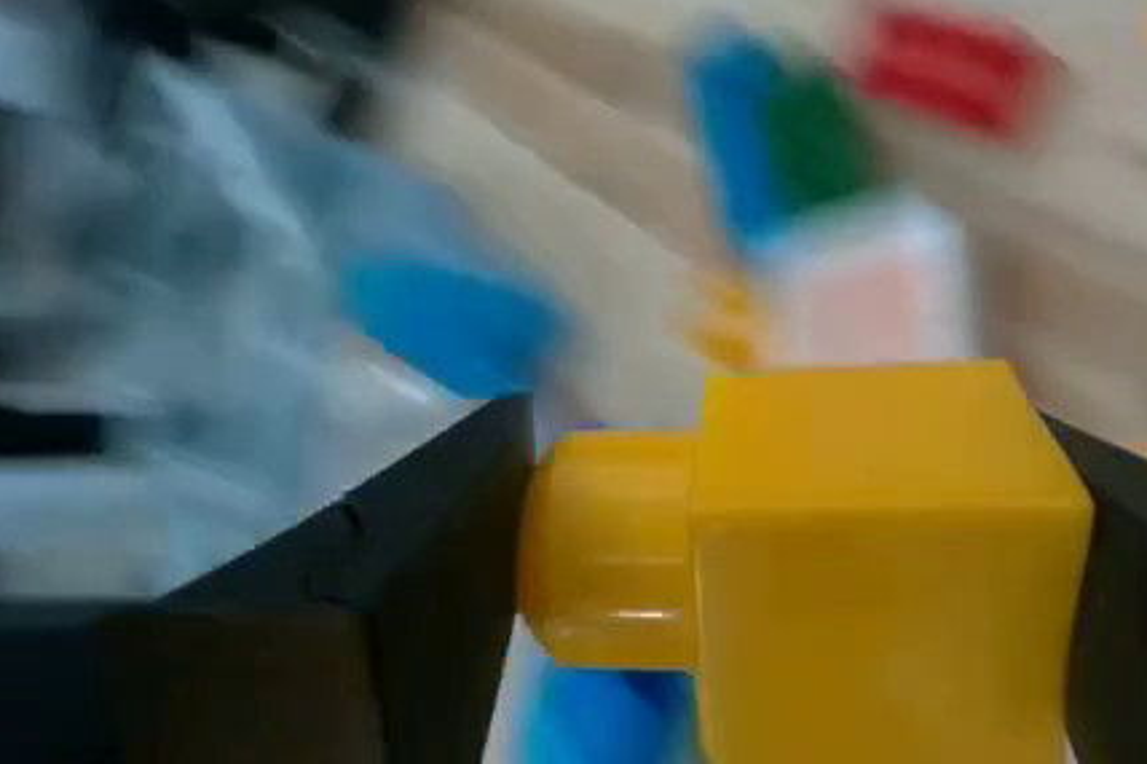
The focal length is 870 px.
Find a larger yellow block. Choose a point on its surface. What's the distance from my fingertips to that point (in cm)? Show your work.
Where the fingertips would meet: pixel (768, 433), depth ≈ 10.9 cm
Larger yellow block: pixel (877, 548), depth ≈ 8.2 cm
Ahead = object depth - fingertip depth = 8.2 - 10.9 = -2.7 cm
Right of the fingertips ≈ 0.8 cm
Down from the fingertips ≈ 0.6 cm
Distance = √(ahead² + right² + down²) = √((-2.7)² + 0.8² + 0.6²) = 2.9 cm
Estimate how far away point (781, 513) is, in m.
0.08
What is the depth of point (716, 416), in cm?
9.6
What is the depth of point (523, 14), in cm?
51.0
